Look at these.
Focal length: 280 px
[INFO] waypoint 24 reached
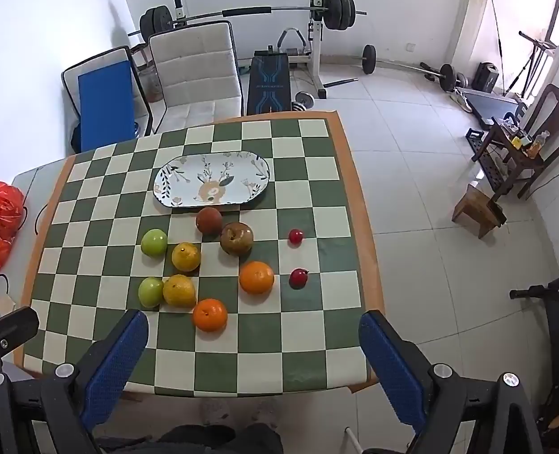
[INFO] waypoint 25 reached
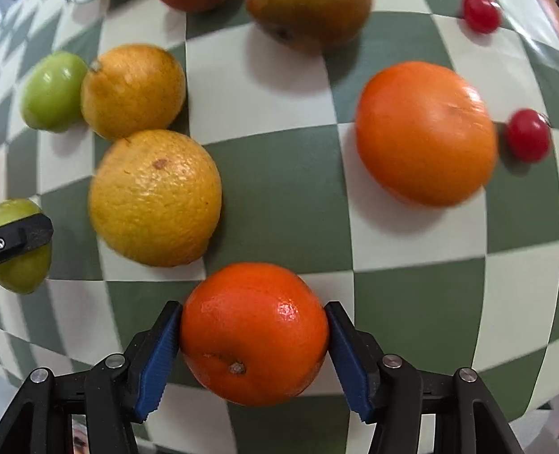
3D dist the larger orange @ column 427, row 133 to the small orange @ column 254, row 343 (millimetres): 94
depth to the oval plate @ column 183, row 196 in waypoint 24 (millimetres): 617
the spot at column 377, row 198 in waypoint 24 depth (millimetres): 1512
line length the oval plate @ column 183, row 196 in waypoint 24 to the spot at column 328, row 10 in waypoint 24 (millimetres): 1816
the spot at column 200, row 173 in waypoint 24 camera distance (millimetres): 651
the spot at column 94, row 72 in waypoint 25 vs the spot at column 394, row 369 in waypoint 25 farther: spot at column 94, row 72 in waypoint 25
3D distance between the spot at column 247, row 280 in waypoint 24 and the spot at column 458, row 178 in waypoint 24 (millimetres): 1789
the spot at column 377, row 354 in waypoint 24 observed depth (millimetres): 105
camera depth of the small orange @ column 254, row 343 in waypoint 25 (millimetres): 83
